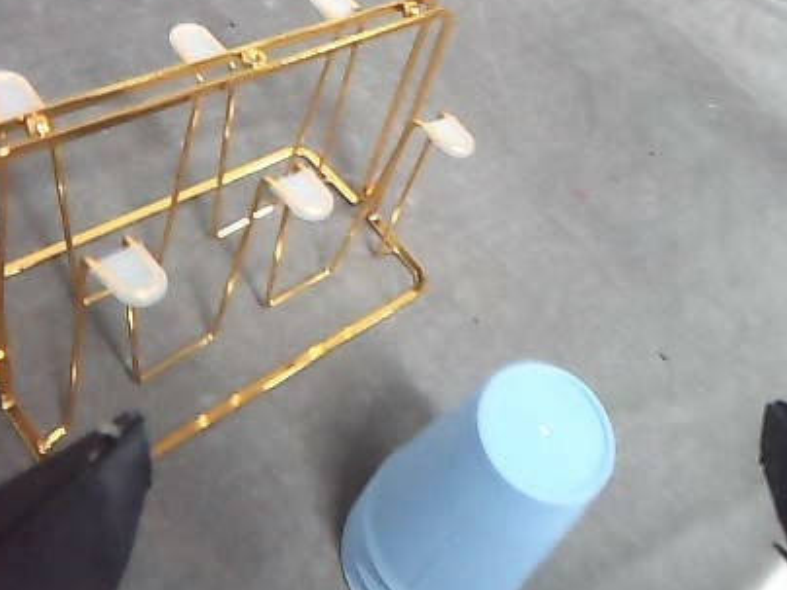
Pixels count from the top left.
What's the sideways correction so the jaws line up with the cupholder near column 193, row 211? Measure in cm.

15.8 centimeters left.

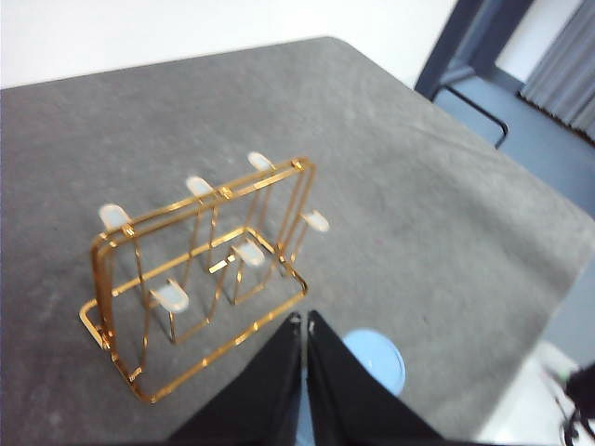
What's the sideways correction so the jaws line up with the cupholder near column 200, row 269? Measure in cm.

13.1 centimeters left.

